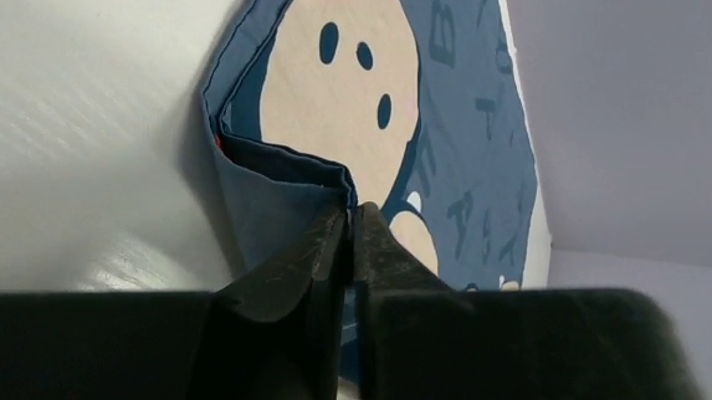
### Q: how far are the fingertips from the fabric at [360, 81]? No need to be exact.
11 centimeters

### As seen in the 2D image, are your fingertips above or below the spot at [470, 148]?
below

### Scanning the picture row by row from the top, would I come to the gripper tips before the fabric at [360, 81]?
no

